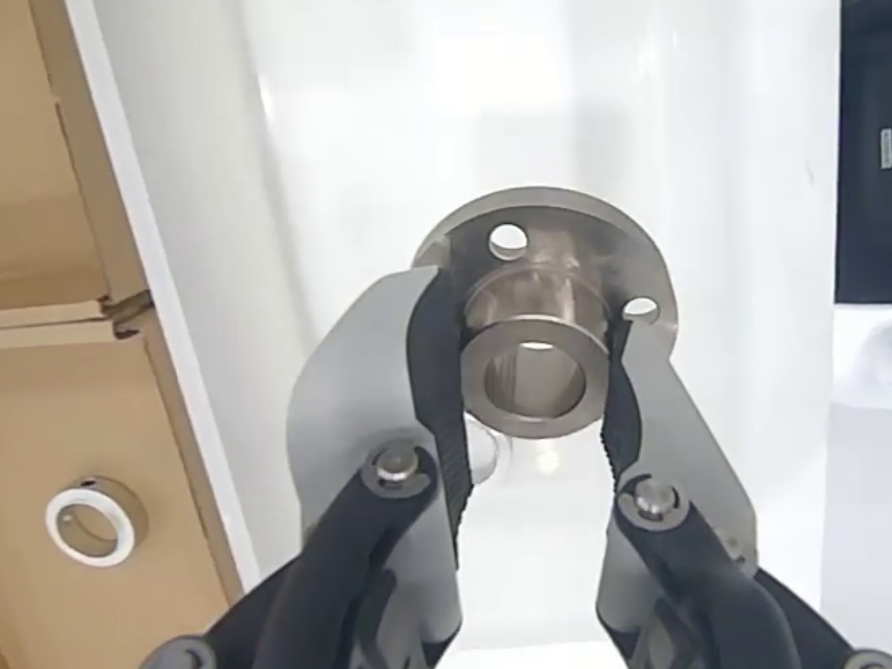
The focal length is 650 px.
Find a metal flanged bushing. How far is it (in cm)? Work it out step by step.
Position in the image: (548, 270)
Opposite edges: (463, 338), (664, 266)
Size in pixels = √((664 − 463)² + (338 − 266)²) = 214 px
Actual size ≈ 4.0 cm
Distance = focal length × actual size ÷ size in pixels = 650 × 4.0 ÷ 214 = 12.1 cm
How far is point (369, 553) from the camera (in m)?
0.079
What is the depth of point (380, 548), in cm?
8.1
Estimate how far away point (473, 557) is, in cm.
35.6
